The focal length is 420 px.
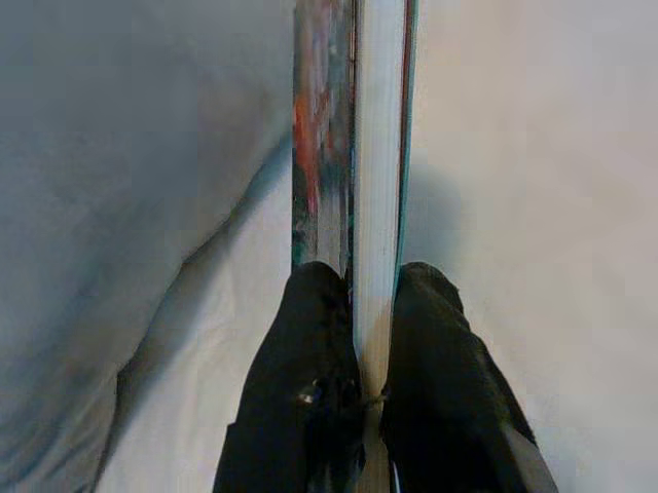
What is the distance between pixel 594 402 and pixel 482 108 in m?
0.21

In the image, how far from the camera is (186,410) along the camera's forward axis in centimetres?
24.7

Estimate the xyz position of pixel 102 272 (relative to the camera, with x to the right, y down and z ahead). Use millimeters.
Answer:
(-119, 15, 224)

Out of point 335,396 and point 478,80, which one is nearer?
point 335,396

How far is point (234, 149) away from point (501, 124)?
0.18 metres

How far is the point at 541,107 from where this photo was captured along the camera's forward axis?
0.29m

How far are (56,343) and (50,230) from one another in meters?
0.06

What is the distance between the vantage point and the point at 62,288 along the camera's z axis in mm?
207

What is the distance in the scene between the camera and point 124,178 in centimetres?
22.6

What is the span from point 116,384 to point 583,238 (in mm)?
290

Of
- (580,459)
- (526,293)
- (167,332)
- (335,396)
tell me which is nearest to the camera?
(335,396)

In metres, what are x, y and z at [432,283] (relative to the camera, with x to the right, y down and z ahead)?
(0.020, 0.007, 0.079)

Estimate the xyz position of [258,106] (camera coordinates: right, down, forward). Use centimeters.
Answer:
(-4.9, -10.1, 30.3)

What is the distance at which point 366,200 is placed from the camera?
7.4 centimetres

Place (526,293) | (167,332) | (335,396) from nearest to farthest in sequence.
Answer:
1. (335,396)
2. (526,293)
3. (167,332)

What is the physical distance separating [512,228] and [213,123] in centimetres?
19.5

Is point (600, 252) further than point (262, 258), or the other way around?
point (262, 258)

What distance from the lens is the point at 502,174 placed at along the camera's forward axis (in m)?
0.26

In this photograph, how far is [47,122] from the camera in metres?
0.20

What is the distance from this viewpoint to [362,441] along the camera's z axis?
7.3 cm

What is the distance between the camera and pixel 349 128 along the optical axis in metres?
0.08

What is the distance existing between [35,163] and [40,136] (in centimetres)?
1.4

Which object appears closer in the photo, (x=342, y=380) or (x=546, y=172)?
(x=342, y=380)
